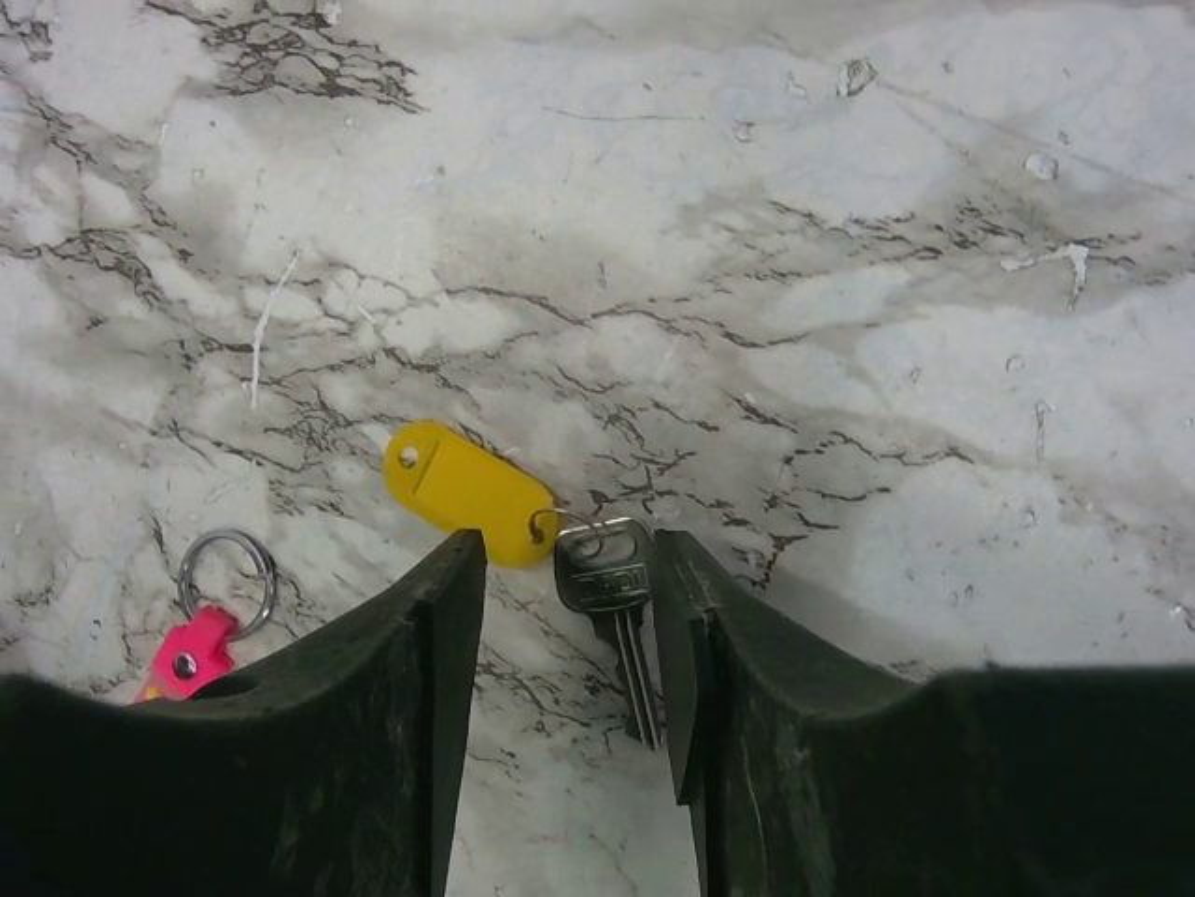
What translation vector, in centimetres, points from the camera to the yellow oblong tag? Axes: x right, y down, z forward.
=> (-3.8, 0.6, 17.7)
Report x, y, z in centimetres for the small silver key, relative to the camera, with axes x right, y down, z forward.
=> (0.1, 2.5, 16.9)
